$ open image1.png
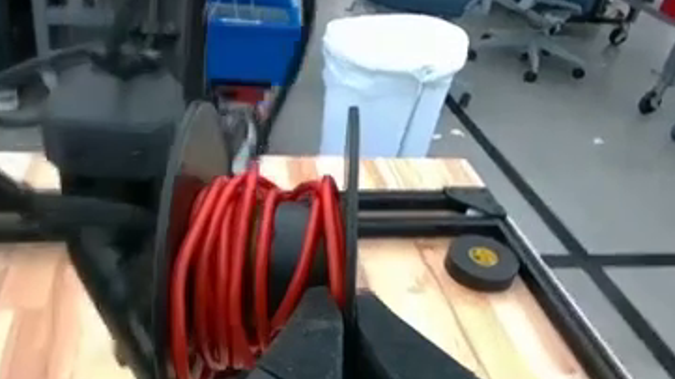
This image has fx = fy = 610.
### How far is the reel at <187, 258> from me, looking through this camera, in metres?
0.12m

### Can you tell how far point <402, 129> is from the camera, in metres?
1.87m

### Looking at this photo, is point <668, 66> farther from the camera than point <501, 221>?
Yep

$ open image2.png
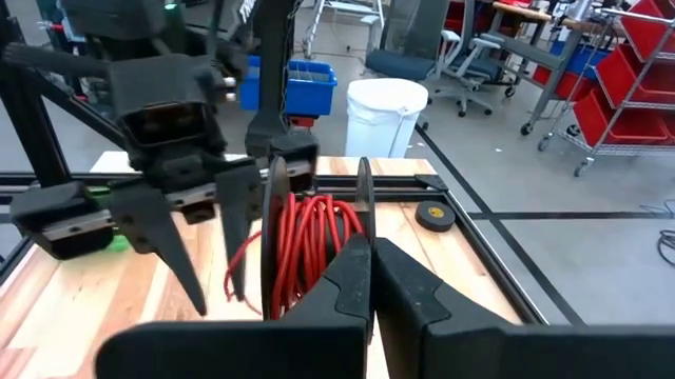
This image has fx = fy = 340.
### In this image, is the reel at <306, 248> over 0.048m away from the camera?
Yep

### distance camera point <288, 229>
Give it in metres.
0.12m

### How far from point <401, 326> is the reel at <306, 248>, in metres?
0.05m

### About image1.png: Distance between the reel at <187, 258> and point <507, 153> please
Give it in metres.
2.71m

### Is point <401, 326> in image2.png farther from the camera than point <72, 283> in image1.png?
Nope

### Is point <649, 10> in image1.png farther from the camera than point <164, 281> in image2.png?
Yep

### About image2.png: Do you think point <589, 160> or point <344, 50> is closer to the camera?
Point <589, 160>

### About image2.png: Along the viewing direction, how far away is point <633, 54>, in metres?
2.45m

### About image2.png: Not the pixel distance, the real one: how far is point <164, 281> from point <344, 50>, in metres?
4.80m

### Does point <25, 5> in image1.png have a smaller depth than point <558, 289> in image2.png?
Nope

